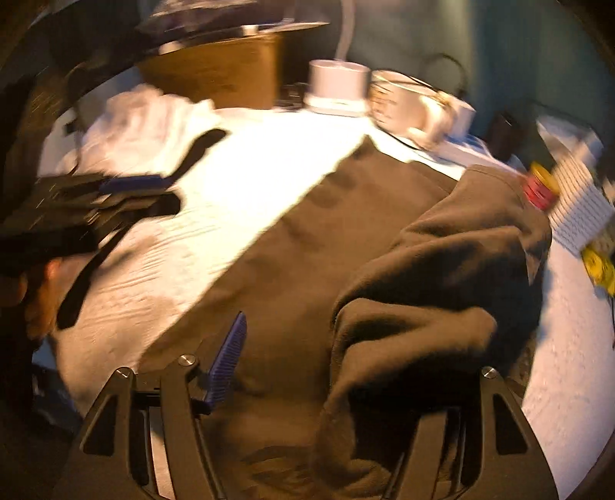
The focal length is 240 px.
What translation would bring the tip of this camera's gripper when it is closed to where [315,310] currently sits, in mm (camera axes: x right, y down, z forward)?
(6, 1, 17)

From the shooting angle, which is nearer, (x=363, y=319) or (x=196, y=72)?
(x=363, y=319)

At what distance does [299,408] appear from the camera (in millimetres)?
115

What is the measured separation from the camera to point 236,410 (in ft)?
0.374

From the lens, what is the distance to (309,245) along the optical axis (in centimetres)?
18.2

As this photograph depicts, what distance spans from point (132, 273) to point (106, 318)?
5.0 centimetres

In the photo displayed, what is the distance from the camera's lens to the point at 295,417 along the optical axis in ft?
0.368

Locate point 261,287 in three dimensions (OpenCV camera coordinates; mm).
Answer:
(-29, 26, 162)

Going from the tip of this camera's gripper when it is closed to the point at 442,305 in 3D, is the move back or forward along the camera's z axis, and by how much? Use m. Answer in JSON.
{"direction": "back", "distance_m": 0.038}

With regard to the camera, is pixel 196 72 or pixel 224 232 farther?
pixel 196 72

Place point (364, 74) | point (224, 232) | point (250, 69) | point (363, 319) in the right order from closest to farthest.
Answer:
point (363, 319), point (224, 232), point (250, 69), point (364, 74)

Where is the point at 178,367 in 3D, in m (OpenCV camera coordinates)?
(-0.045, 0.042, 0.068)

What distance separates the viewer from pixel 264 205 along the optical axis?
21.4 cm

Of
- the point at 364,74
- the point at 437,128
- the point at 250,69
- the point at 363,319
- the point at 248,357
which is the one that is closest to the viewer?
the point at 363,319

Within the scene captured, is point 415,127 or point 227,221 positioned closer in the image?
point 227,221

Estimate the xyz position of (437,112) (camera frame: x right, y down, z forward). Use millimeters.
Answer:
(166, -172, 223)

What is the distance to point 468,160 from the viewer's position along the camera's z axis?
0.257 meters

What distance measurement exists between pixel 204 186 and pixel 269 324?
0.543 feet

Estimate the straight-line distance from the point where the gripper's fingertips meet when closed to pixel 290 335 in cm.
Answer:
2.0

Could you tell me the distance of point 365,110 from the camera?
316mm

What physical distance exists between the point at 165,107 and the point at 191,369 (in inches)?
14.05

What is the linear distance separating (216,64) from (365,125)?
245 mm

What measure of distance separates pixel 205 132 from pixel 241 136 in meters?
0.049

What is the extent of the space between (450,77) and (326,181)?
26.6 centimetres

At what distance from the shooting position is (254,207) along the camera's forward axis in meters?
0.213

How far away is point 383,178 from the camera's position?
219mm

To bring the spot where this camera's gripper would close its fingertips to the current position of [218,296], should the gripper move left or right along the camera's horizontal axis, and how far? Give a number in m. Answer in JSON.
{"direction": "left", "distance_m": 0.062}
